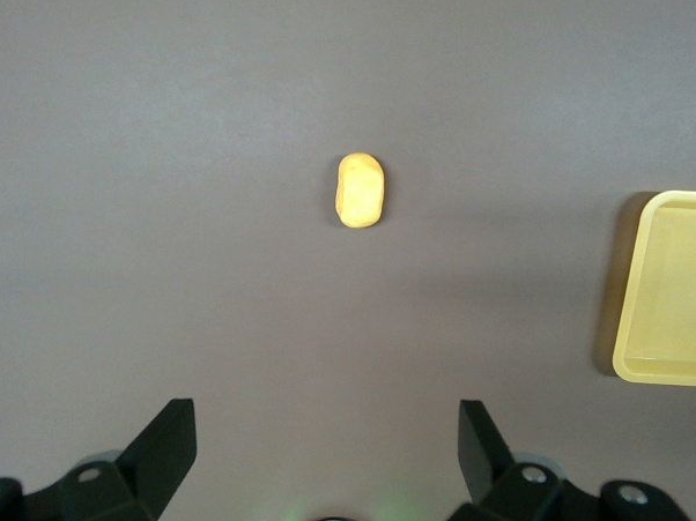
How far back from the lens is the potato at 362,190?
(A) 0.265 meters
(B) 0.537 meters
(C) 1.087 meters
B
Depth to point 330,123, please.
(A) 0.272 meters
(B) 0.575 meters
B
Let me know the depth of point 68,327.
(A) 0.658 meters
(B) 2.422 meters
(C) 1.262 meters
A
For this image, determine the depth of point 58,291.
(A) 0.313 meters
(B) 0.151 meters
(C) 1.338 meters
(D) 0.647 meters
D
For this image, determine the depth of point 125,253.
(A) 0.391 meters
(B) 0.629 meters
B
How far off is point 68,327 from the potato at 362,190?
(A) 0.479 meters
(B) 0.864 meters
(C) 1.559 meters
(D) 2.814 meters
A
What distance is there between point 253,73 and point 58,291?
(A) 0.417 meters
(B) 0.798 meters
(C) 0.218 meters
A
